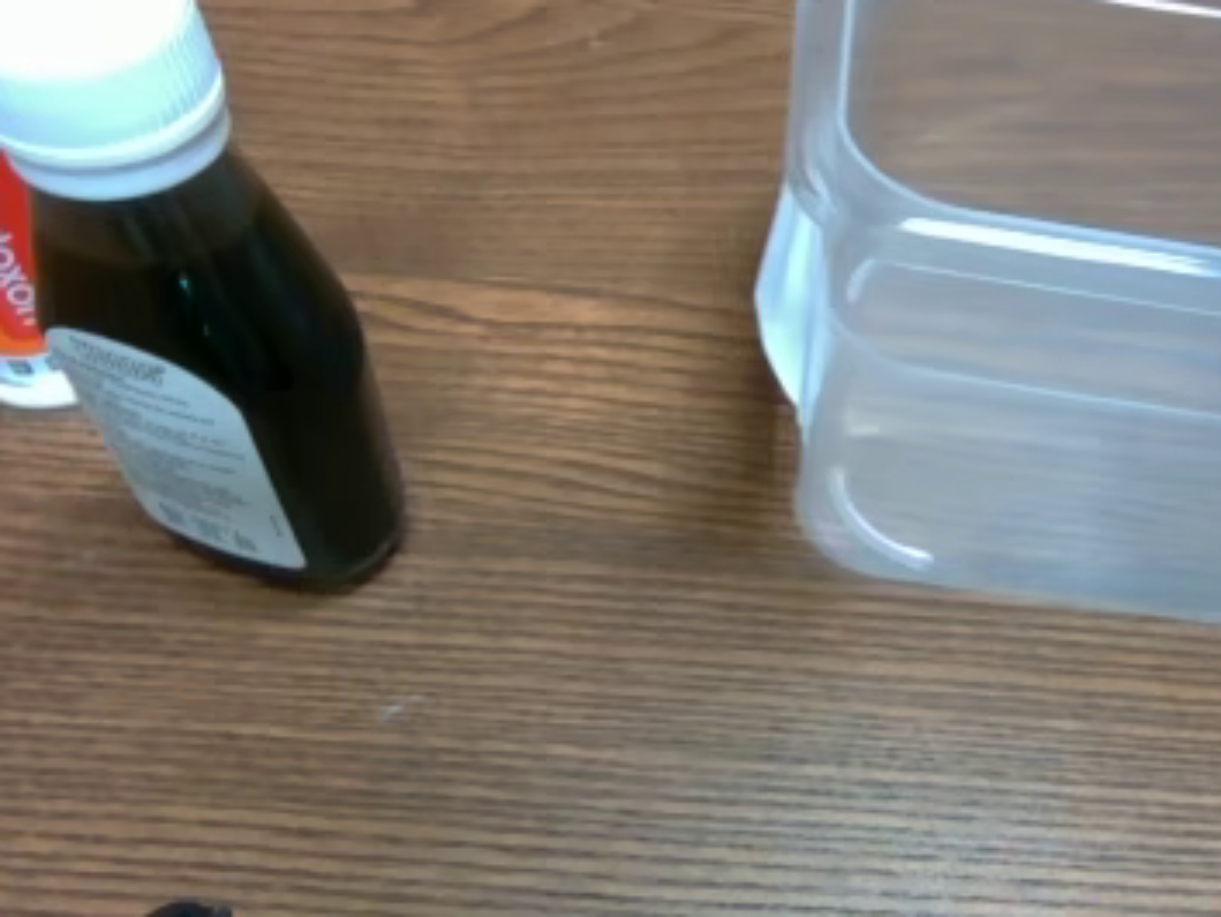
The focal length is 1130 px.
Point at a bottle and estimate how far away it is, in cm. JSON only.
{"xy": [195, 309], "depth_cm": 16.2}
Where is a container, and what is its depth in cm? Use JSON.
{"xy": [1087, 115], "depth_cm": 33.6}
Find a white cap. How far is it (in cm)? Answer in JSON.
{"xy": [70, 32], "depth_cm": 13.5}
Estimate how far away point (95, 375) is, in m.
0.176
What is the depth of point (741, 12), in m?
0.347
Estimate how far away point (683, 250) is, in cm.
28.5
